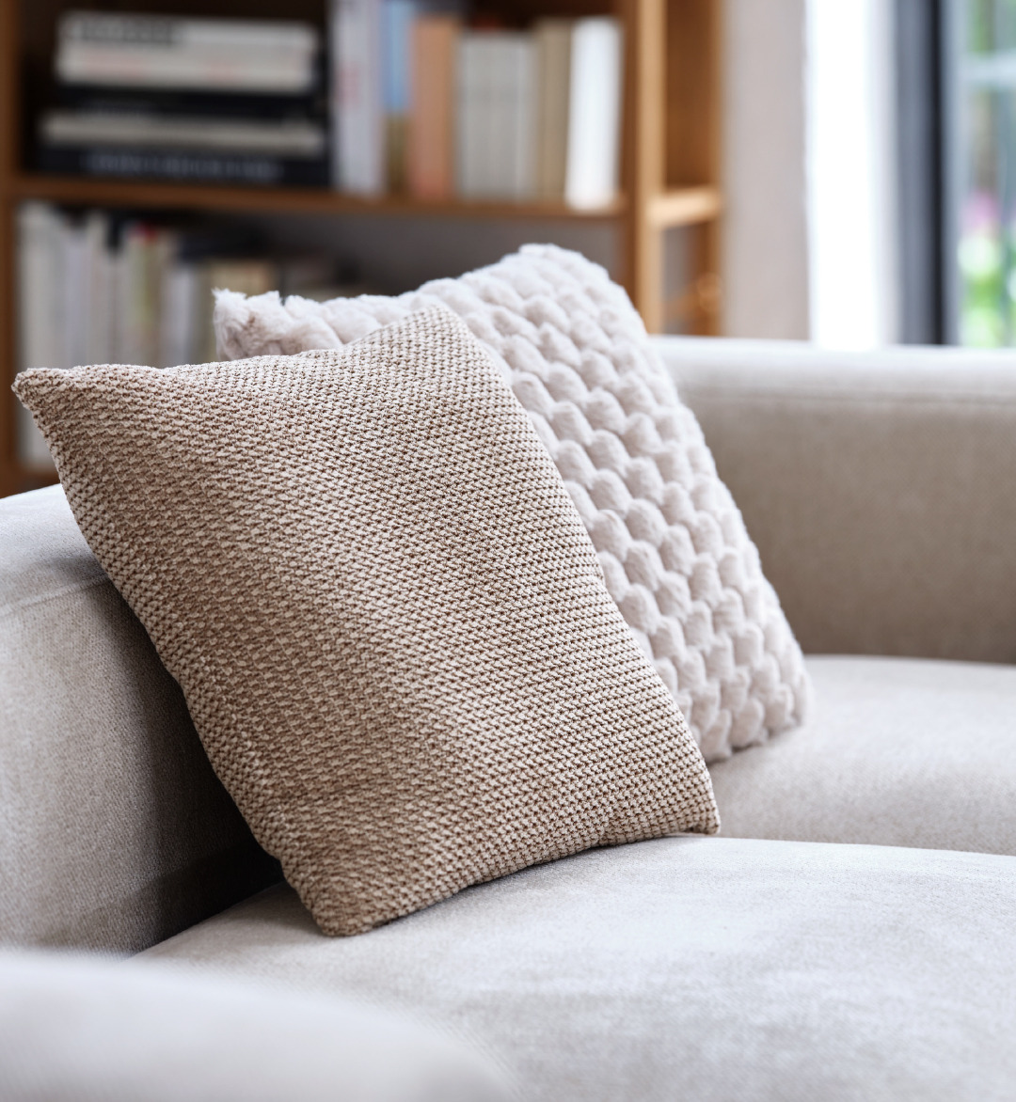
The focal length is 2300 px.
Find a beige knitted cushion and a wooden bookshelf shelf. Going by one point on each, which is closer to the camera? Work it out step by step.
Beige knitted cushion: pixel (373, 612), depth ≈ 150.6 cm
Wooden bookshelf shelf: pixel (278, 202), depth ≈ 251.6 cm
Compare the depths: 150.6 < 251.6
Closer to the camera: beige knitted cushion
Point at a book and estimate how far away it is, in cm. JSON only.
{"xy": [184, 165], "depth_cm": 254.2}
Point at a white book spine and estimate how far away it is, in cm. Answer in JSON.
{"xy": [186, 53], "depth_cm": 252.4}
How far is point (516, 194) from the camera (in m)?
2.459
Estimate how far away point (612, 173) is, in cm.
247.8
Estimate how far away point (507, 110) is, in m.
2.433
